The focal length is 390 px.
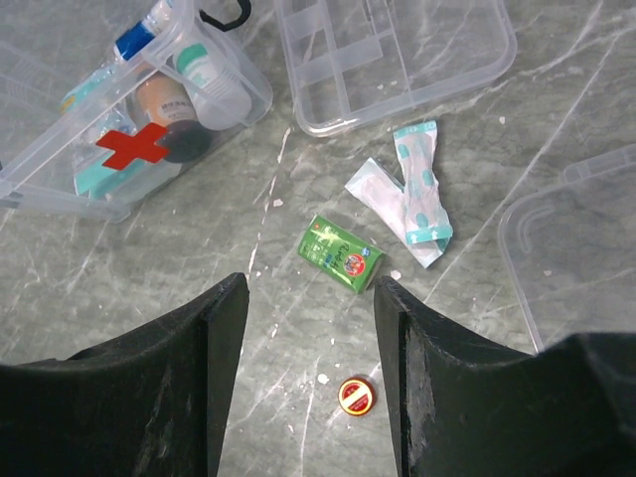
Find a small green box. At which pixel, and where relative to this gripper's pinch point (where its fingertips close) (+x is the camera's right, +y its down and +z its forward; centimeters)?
(340, 254), offset (1.4, -0.3, 12.6)

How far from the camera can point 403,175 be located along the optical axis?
283mm

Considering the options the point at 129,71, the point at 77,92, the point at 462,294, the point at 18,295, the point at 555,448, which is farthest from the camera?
the point at 18,295

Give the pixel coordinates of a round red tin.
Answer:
(357,397)

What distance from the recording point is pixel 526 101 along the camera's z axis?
0.873 ft

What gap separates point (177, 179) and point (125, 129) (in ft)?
0.303

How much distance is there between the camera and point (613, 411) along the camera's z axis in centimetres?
3.1

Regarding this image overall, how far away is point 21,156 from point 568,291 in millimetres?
363

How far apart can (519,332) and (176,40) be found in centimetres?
27.4

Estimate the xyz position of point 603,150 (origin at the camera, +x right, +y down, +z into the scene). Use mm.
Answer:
(178, -54, 247)

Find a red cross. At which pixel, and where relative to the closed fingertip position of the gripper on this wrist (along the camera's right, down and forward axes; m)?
(130, 148), offset (-0.142, -0.082, 0.141)

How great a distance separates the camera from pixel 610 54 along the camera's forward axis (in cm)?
25.2

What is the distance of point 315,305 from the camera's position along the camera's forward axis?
30.0cm

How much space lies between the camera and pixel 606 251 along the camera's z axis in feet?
0.788

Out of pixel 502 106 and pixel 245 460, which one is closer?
pixel 502 106

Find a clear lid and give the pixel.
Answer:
(576, 249)

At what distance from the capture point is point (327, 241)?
280 mm

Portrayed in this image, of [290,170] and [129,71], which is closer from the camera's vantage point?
[129,71]

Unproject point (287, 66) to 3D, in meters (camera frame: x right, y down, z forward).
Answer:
(-0.031, -0.138, 0.316)

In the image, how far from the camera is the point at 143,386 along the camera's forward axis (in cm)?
6.8

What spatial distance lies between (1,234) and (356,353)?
426mm
